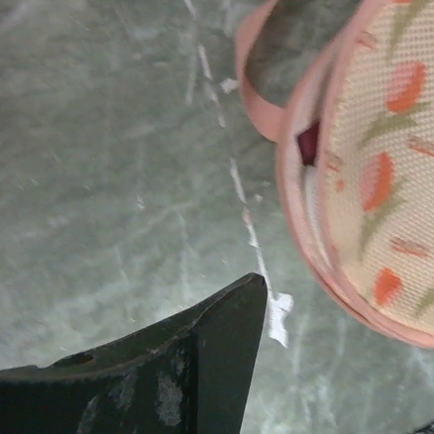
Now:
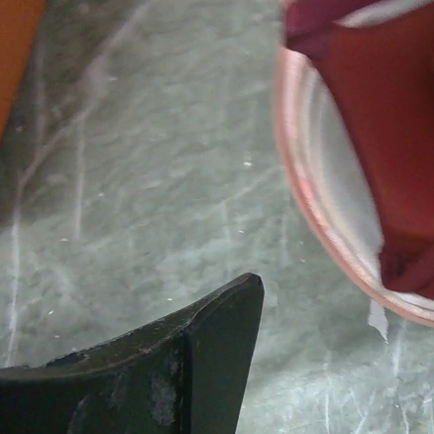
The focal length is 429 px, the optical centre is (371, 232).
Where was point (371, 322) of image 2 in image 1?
[272, 335]
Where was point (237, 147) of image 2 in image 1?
[126, 190]
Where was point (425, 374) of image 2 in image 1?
[320, 369]
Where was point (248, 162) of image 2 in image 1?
[140, 205]
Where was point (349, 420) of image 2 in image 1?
[258, 420]
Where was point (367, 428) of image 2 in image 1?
[274, 423]
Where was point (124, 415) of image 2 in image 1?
on the gripper
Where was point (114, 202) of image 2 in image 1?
out of view
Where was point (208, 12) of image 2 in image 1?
[78, 48]
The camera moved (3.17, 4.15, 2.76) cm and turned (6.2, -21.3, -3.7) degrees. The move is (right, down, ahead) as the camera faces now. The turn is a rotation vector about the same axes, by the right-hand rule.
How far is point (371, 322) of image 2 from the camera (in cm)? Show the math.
In image 1: (272, 335)
Lens distortion: small
Without the rotation = (272, 335) rotated by (-6.2, 21.3, 3.7) degrees = (425, 382)
Disparity in y = 382 − 322 = 60 px
Pixels from centre = 382 − 232 = 150 px
Depth = (focal length × move down − pixels from centre × move ahead) / disparity = (429 × 4.15 − 150 × 2.76) / 60 = (1780.35 − 414) / 60 = 1366.35 / 60 = 22.8 cm
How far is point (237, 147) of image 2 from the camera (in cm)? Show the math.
In image 1: (126, 190)
Lens distortion: small
Without the rotation = (126, 190) rotated by (-6.2, 21.3, 3.7) degrees = (309, 230)
Disparity in y = 230 − 147 = 83 px
Pixels from centre = 230 − 232 = -2 px
Depth = (focal length × move down − pixels from centre × move ahead) / disparity = (429 × 4.15 − (-2) × 2.76) / 83 = (1780.35 − (-5.52)) / 83 = 1785.87 / 83 = 21.5 cm
